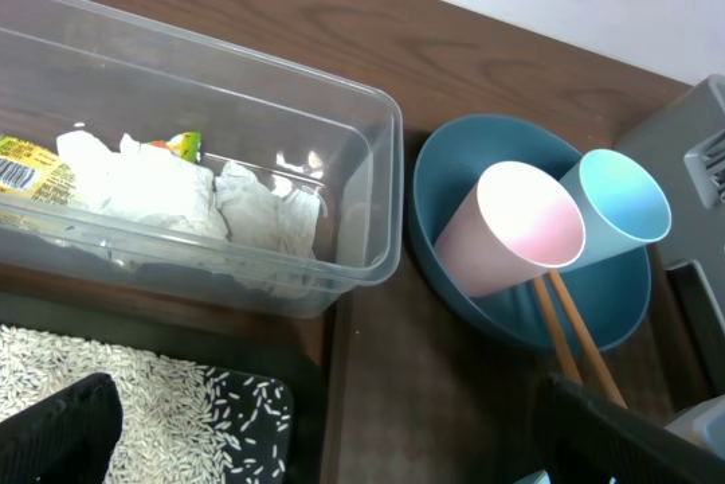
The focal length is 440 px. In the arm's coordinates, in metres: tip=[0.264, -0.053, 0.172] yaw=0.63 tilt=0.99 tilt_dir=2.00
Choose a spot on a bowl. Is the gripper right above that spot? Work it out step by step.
Bowl: at (482, 140)
Where the gripper would land: (230, 447)
Gap right in the image: about 0.187 m
Gap up in the image: about 0.244 m
Image right, in the arm's axes = (cos(yaw), sin(yaw)) = (cos(0.63), sin(0.63)) = (0.808, 0.589)
Image up, in the arm's axes = (-sin(yaw), cos(yaw)) = (-0.589, 0.808)
Move = gap right * image right + gap up * image up = 0.187 * (0.808, 0.589) + 0.244 * (-0.589, 0.808) = (0.007, 0.307) m
New position = tip + move = (0.264, -0.053) + (0.007, 0.307) = (0.271, 0.254) m
Length of the move = sqrt(0.007^2 + 0.307^2) = 0.307 m
Lined up (within 0.02 m)? 0.307 >= 0.02, so no
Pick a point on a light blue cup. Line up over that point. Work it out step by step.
Light blue cup: at (616, 192)
Where the gripper would land: (230, 447)
Gap right in the image: about 0.267 m
Gap up in the image: about 0.179 m
Image right, in the arm's axes = (cos(yaw), sin(yaw)) = (cos(0.63), sin(0.63)) = (0.808, 0.589)
Image up, in the arm's axes = (-sin(yaw), cos(yaw)) = (-0.589, 0.808)
Move = gap right * image right + gap up * image up = 0.267 * (0.808, 0.589) + 0.179 * (-0.589, 0.808) = (0.110, 0.302) m
New position = tip + move = (0.264, -0.053) + (0.110, 0.302) = (0.374, 0.249) m
Length of the move = sqrt(0.110^2 + 0.302^2) = 0.321 m
Lined up already (within 0.02 m)? 0.321 >= 0.02, so no
